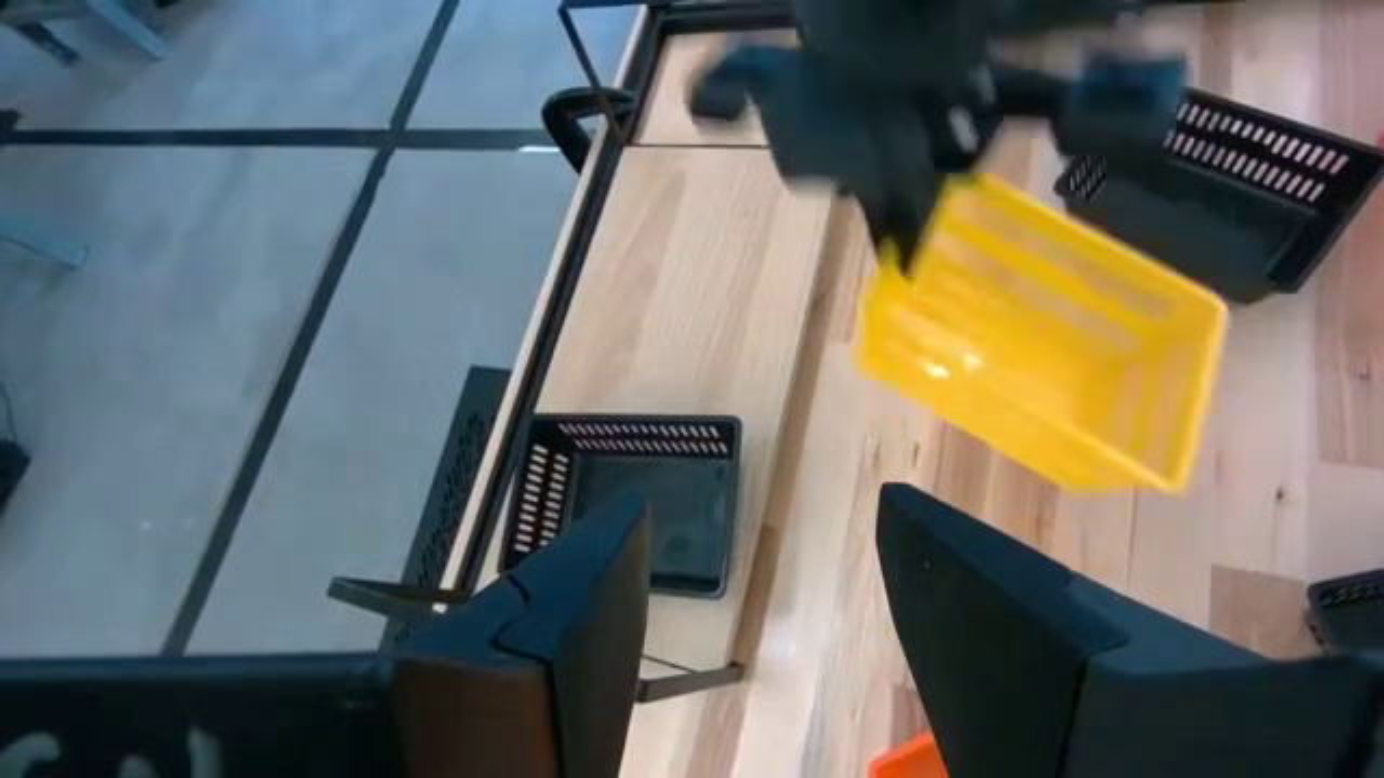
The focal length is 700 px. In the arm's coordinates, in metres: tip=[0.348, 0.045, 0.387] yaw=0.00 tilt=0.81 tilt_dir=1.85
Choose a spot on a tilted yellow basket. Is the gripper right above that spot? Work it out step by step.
Tilted yellow basket: at (1054, 357)
Spot straight below the gripper: (890, 661)
Gap right in the image ~ 0.107 m
Gap up in the image ~ 0.143 m
Image right, in the arm's axes = (cos(yaw), sin(yaw)) = (cos(0.00), sin(0.00)) = (1.000, 0.000)
Image up, in the arm's axes = (-sin(yaw), cos(yaw)) = (0.000, 1.000)
Move = gap right * image right + gap up * image up = 0.107 * (1.000, 0.000) + 0.143 * (0.000, 1.000) = (0.107, 0.143) m
Target = tip + move = (0.348, 0.045) + (0.107, 0.143) = (0.455, 0.188) m
Distance to move = sqrt(0.107**2 + 0.143**2) = 0.179 m
Lined up (within 0.02 m)? 0.179 >= 0.02, so no
